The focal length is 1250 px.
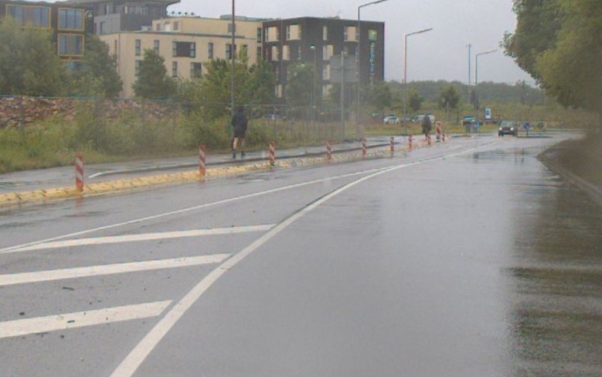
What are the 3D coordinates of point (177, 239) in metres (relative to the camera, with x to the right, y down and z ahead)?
(-1.46, 0.57, 14.88)

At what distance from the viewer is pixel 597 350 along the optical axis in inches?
336

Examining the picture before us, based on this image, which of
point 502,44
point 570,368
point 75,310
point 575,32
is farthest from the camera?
point 502,44

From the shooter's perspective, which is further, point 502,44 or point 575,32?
point 502,44

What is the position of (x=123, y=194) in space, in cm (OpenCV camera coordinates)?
(-353, 11, 2488)

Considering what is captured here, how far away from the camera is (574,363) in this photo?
8.21 metres

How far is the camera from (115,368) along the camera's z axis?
24.7 ft

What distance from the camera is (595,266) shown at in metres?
13.4

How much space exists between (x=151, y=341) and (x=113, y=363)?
2.99 feet

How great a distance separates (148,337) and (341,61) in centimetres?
6555

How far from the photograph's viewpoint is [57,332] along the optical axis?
28.9 feet

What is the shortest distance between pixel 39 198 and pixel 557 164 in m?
21.4

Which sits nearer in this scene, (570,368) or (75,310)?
(570,368)

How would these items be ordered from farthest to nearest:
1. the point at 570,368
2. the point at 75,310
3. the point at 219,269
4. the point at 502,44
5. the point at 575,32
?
the point at 502,44 → the point at 575,32 → the point at 219,269 → the point at 75,310 → the point at 570,368

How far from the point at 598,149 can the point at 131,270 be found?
39040mm

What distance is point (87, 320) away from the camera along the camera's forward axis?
913 centimetres

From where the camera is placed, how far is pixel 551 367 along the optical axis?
797 centimetres

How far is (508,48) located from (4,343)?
44391 millimetres

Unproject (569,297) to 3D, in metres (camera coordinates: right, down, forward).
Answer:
(2.36, 0.90, 10.98)

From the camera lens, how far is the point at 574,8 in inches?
1535

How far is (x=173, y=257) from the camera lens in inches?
522

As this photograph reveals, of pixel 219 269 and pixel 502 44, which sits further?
pixel 502 44

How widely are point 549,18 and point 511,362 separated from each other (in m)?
39.0
